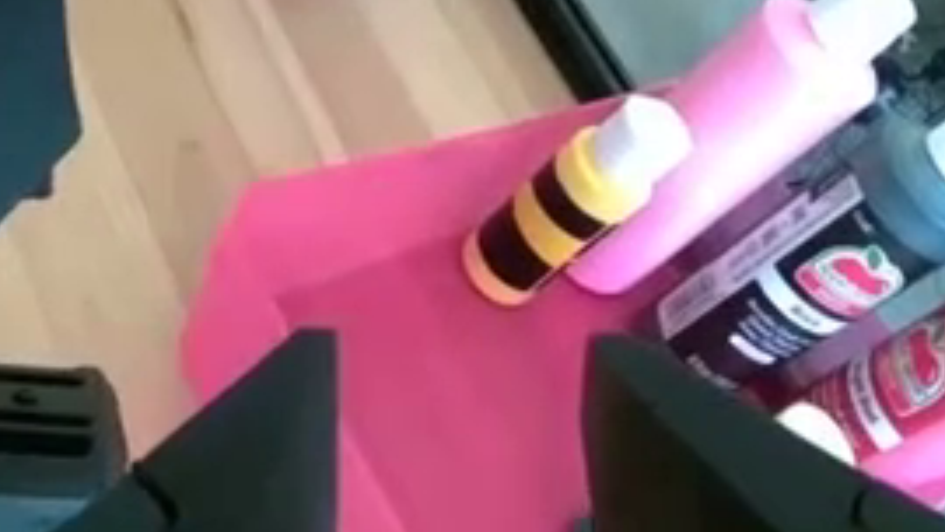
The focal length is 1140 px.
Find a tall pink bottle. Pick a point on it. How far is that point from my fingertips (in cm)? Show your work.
Where the fingertips would meet: at (476, 380), depth ≈ 10.9 cm
Tall pink bottle: at (778, 85), depth ≈ 38.3 cm
Ahead = object depth - fingertip depth = 38.3 - 10.9 = 27.4 cm
Right of the fingertips ≈ 12.9 cm
Down from the fingertips ≈ -5.3 cm
Total distance = √(ahead² + right² + down²) = √(27.4² + 12.9² + (-5.3)²) = 30.7 cm
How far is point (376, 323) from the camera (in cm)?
40.7
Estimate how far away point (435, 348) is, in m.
0.414
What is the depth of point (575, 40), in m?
0.550
